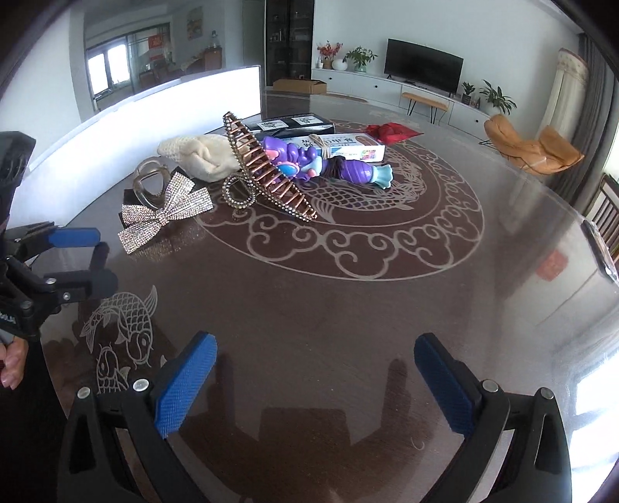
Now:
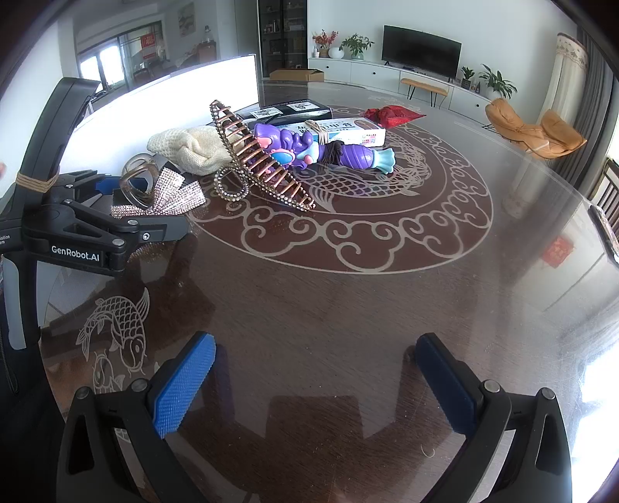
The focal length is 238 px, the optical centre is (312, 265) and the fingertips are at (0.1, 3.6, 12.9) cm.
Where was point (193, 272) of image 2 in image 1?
[200, 273]
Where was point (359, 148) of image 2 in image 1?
[359, 164]
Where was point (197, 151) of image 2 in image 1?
[207, 159]
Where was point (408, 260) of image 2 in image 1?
[401, 269]
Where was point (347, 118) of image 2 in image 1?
[349, 134]
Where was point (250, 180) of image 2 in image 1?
[258, 190]
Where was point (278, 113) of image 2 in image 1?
[284, 127]
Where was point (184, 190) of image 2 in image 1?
[193, 195]
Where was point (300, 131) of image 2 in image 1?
[304, 145]
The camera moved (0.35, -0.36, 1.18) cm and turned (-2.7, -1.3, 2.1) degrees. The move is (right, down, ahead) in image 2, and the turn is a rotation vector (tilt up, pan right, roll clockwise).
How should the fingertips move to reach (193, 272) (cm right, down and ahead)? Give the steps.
Match in image 1: (200, 273)
Lens distortion: too large to triangulate
Estimated depth ≈ 13.5 cm
Right of the camera ≈ -7.4 cm
Down from the camera ≈ 0.4 cm
Offset = (right, down, depth) − fingertips = (-7.4, 0.4, 13.5) − (0.1, 3.6, 12.9) = (-7.5, -3.2, 0.6) cm
Between the fingers? no
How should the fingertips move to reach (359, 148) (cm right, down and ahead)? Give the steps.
Match in image 1: (359, 164)
Lens distortion: too large to triangulate
Estimated depth ≈ 17.5 cm
Right of the camera ≈ 3.8 cm
Down from the camera ≈ -9.5 cm
Offset = (right, down, depth) − fingertips = (3.8, -9.5, 17.5) − (0.1, 3.6, 12.9) = (3.7, -13.1, 4.6) cm
Between the fingers? no
